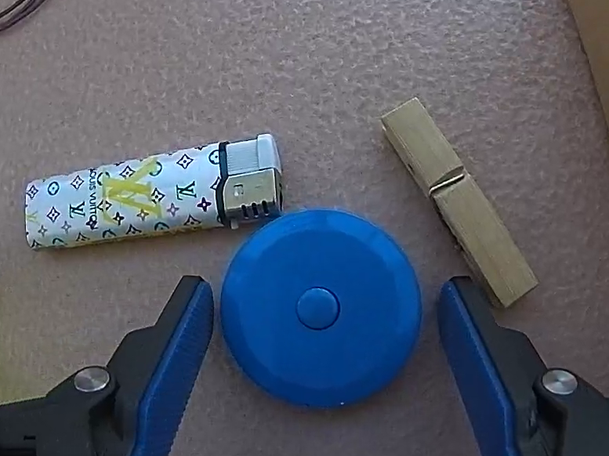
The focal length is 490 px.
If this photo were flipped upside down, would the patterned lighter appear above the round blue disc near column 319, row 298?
no
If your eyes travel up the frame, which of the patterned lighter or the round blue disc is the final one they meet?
the patterned lighter
